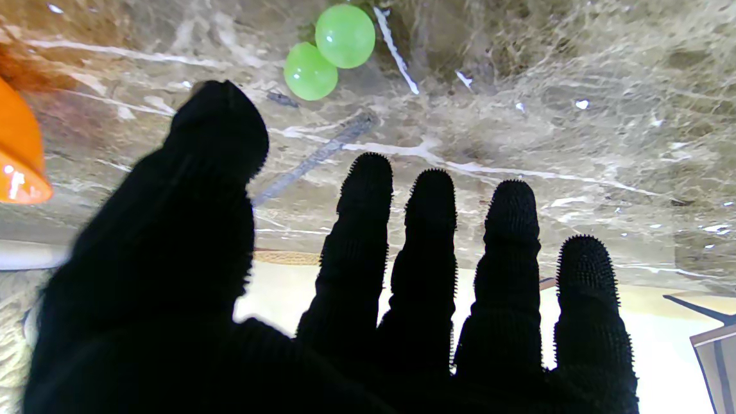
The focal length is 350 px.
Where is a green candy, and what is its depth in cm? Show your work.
Pixel: (346, 34)
Edges: (316, 36), (375, 36)
Apparent size = 375 - 316 = 59 px
Real size ≈ 1.9 cm
Depth = focal length * real size / apparent size = 350 * 1.9 / 59 = 11.3 cm
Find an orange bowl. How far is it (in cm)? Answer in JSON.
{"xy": [18, 132], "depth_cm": 14.9}
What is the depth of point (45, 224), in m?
0.446
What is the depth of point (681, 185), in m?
0.187
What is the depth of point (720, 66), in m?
0.118
